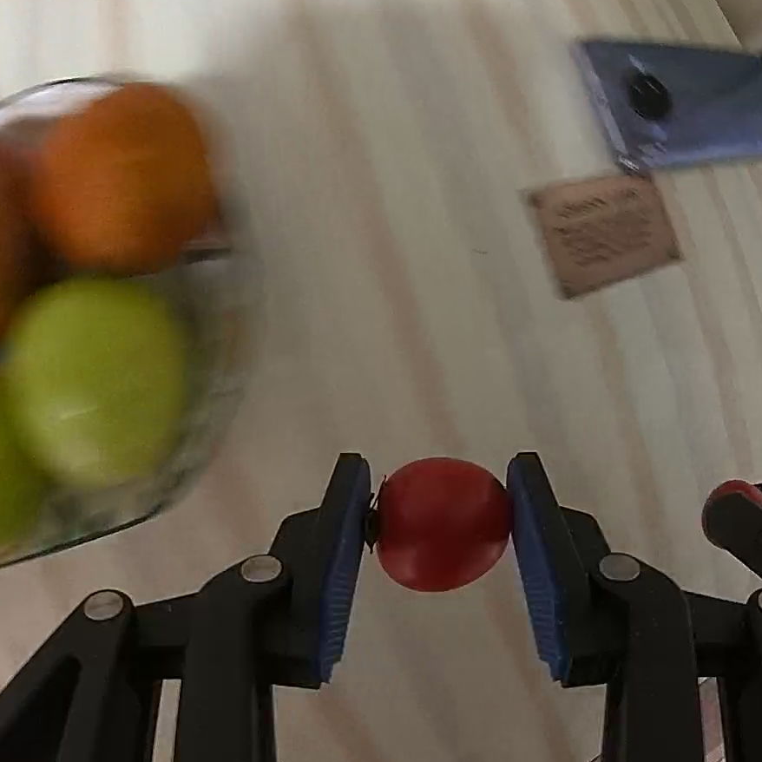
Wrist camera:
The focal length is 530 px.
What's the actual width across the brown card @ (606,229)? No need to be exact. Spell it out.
Forty-eight millimetres.
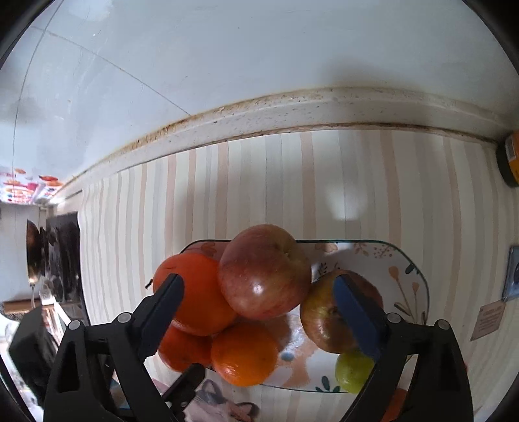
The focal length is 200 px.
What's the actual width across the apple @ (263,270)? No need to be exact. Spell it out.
Sixty-two millimetres.
